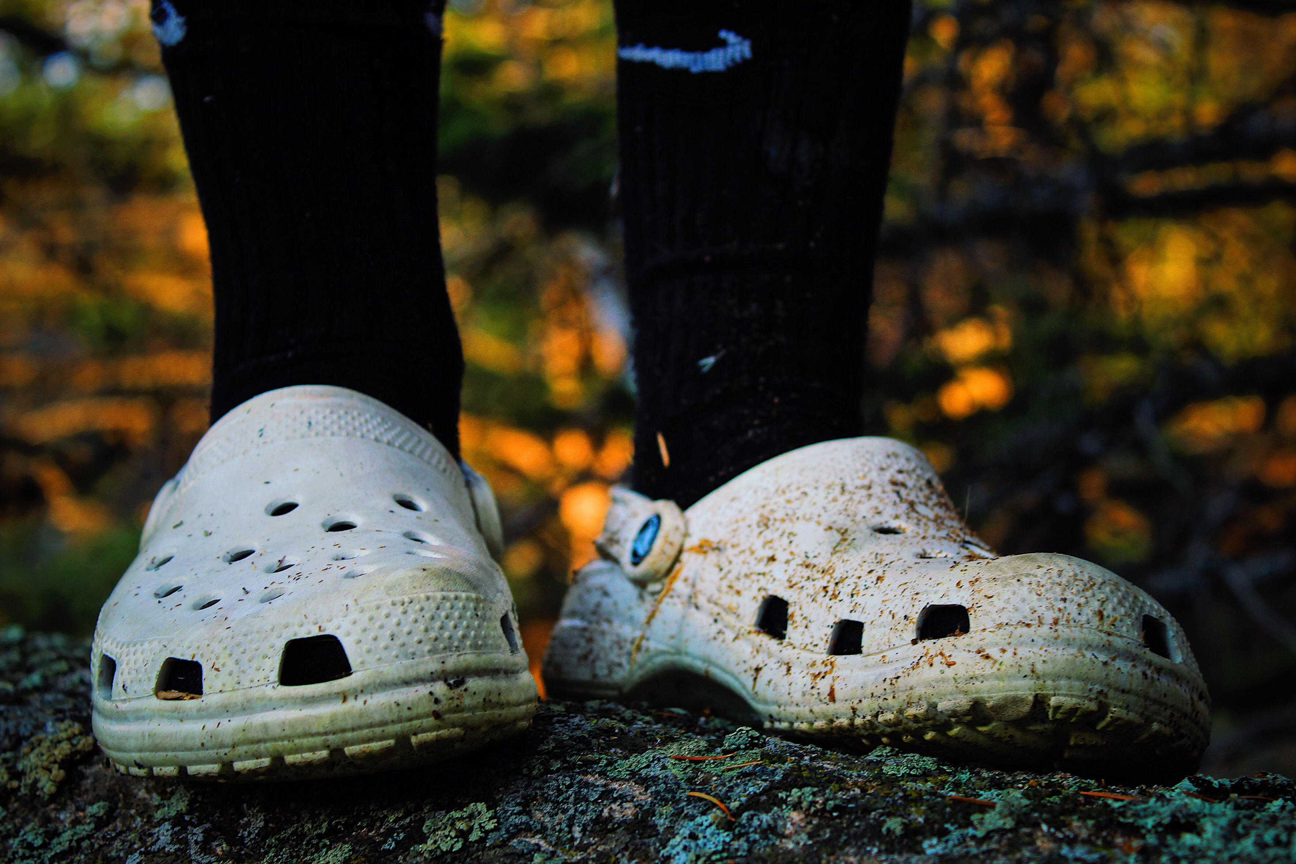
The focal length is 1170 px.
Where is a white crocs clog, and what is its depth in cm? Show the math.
Position in the image: (875, 625)
Edges: (585, 568), (1201, 687)
Size in the image = √((1201 − 585)² + (687 − 568)²) = 627 px
Physical size ≈ 21.0 cm
Distance = focal length × physical size ÷ size in the image = 1170 × 21.0 ÷ 627 = 39.2 cm
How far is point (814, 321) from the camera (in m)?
0.477
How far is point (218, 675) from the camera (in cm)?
33.8
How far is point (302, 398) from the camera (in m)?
0.436
